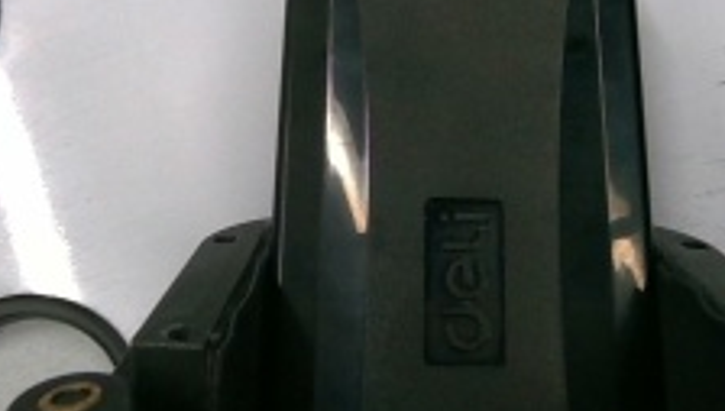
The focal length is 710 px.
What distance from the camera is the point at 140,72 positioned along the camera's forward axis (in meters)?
0.128

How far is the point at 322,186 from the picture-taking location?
0.080m

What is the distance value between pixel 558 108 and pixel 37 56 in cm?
9.5

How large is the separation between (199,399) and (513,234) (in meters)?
0.038

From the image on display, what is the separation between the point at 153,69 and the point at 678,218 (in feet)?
0.316

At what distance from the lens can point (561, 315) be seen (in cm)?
7.5

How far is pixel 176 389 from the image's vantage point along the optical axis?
61 mm

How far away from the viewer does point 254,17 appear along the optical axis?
13.0 cm

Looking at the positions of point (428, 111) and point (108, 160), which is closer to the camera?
point (428, 111)

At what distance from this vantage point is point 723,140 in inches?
4.91

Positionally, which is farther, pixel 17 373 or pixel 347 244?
pixel 17 373

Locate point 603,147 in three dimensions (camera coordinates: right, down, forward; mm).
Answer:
(28, -7, 81)

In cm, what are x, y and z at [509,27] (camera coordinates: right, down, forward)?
(1.8, -2.1, 8.4)

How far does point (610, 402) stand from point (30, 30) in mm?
116

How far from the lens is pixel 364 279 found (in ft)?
0.250

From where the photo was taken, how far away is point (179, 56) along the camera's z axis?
12.8 centimetres

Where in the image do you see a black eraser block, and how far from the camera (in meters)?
[454, 205], 0.078 meters
